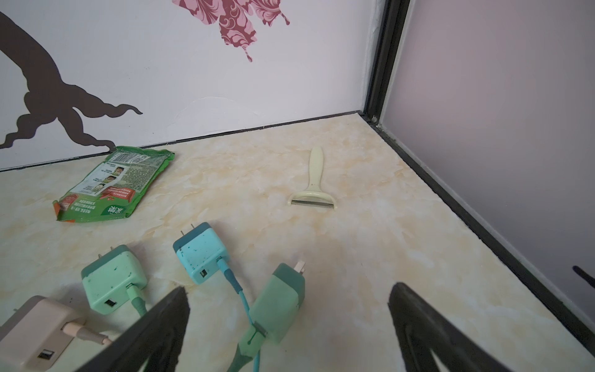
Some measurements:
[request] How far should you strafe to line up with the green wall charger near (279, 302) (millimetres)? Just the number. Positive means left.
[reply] 6
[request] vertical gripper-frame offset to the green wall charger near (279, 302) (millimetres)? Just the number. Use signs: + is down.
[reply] 67
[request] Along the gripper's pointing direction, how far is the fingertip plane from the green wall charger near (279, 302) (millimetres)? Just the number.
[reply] 42
